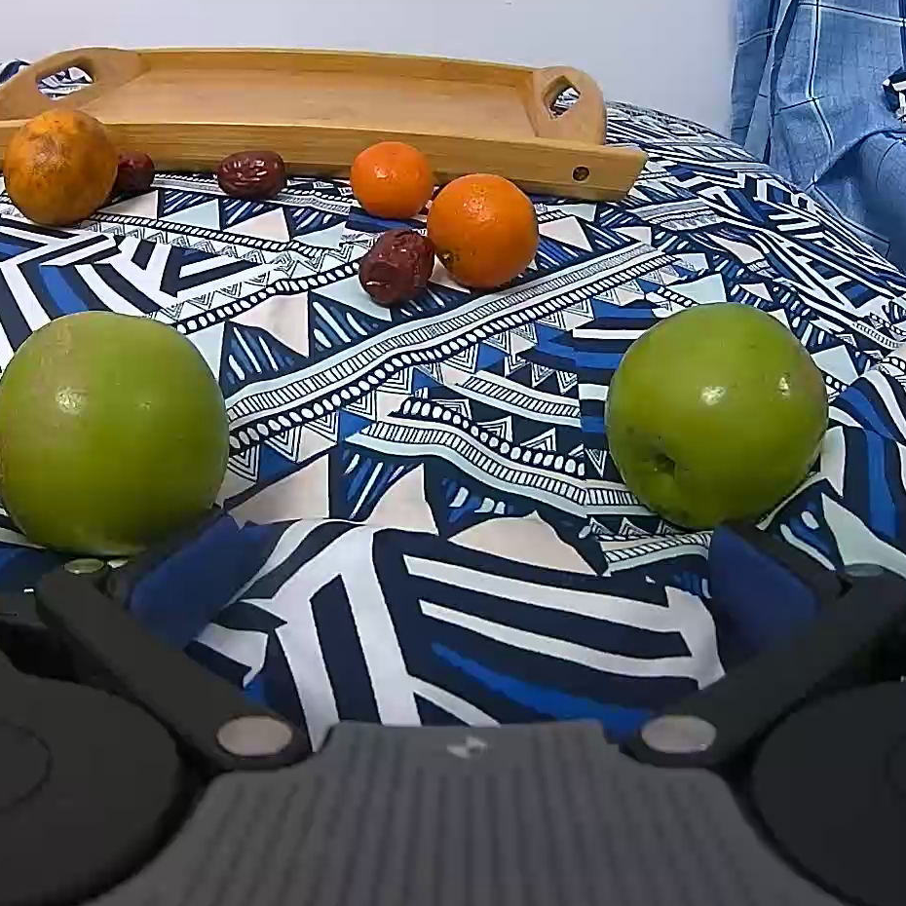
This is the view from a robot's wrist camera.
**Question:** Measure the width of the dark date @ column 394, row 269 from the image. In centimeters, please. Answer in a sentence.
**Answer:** The real width of the dark date @ column 394, row 269 is roughly 2.8 cm.

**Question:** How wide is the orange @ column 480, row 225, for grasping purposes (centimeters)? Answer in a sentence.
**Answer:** Measured across, the orange @ column 480, row 225 comes to 3.7 cm.

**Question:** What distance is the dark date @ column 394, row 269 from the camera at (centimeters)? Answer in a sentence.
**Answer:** The camera is separated from the dark date @ column 394, row 269 by 23.8 cm.

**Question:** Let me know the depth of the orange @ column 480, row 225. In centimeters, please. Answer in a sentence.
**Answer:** Measured from the camera, the orange @ column 480, row 225 is 24.4 cm away.

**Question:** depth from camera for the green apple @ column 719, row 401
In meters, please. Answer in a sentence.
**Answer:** The distance from the camera to the green apple @ column 719, row 401 is 0.160 m.

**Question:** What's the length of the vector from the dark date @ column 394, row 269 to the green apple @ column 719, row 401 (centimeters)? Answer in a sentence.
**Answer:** The estimated distance from the green apple @ column 719, row 401 to the dark date @ column 394, row 269 is 11.9 cm.

